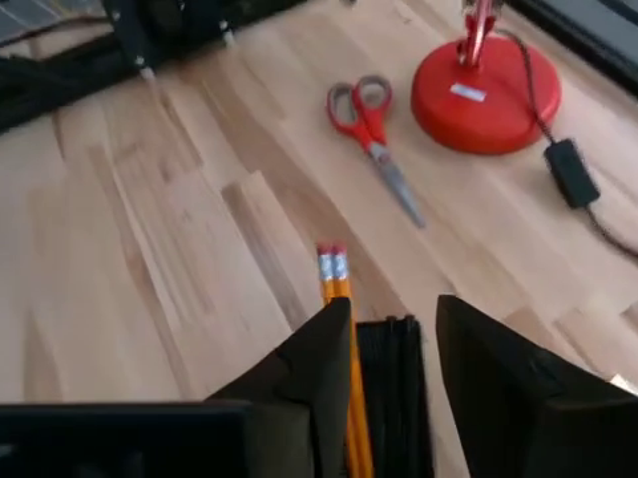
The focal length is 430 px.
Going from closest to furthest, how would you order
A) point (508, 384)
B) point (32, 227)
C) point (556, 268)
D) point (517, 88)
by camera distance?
point (508, 384), point (556, 268), point (517, 88), point (32, 227)

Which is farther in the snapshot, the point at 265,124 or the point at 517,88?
the point at 265,124

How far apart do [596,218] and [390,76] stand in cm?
26.4

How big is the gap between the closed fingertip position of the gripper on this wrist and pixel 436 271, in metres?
0.265

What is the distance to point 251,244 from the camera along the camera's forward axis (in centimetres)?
40.2

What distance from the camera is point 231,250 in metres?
0.403

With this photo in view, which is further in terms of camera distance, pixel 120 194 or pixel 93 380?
pixel 120 194

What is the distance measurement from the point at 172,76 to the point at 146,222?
21.0 centimetres

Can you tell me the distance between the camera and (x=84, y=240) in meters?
0.435

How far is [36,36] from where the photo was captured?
2.032 ft

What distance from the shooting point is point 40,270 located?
1.399ft

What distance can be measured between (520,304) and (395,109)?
0.242 metres

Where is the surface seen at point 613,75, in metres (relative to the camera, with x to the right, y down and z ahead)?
(0.310, -0.173, 0.426)

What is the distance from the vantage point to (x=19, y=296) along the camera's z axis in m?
0.415

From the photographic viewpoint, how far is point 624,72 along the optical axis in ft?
1.365

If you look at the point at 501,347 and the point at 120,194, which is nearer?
the point at 501,347

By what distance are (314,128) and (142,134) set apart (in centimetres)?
19.3

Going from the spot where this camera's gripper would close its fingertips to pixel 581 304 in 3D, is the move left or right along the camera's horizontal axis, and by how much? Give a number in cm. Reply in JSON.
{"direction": "right", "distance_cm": 18.9}

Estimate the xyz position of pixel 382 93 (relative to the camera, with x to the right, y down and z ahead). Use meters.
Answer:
(0.069, -0.158, 0.465)

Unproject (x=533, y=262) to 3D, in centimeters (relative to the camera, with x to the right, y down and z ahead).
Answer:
(18.2, 2.0, 34.9)

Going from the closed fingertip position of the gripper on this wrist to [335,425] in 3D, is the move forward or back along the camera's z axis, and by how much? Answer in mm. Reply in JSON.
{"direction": "back", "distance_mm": 30}

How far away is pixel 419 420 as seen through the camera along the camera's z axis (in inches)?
9.25

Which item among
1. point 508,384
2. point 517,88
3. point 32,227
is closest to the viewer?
point 508,384

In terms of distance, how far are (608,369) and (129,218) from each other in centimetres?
43.9

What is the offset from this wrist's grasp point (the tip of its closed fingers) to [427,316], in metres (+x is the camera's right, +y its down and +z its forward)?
(0.067, 0.044, 0.235)

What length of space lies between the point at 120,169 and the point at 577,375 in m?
0.490

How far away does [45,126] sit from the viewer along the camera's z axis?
0.526m
